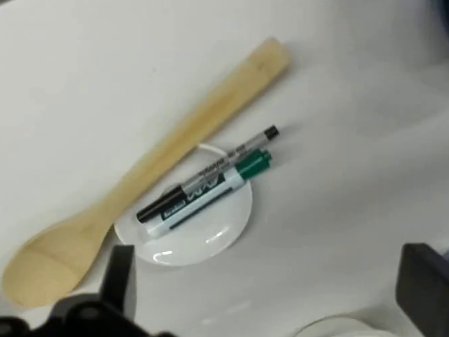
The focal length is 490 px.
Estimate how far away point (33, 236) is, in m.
0.394
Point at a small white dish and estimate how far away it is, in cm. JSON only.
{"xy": [208, 233], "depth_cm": 44.2}
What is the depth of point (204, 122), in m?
0.367
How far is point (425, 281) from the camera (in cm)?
14.3
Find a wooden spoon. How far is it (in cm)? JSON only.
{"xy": [50, 263], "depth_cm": 40.5}
